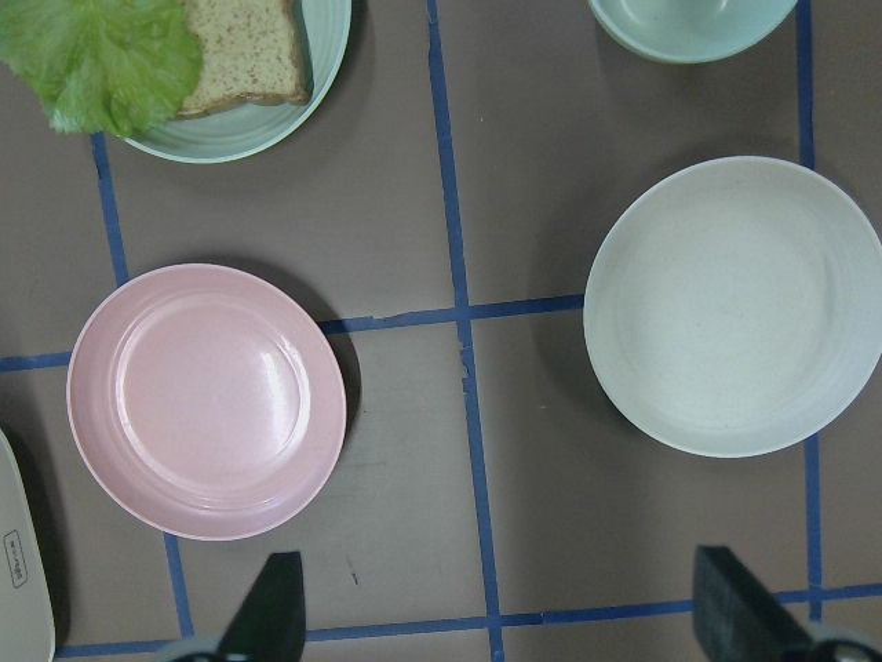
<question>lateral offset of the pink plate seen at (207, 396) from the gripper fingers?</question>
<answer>It comes to 190 millimetres to the left.</answer>
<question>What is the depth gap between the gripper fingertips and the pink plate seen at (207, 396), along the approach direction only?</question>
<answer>Still 315 millimetres.</answer>
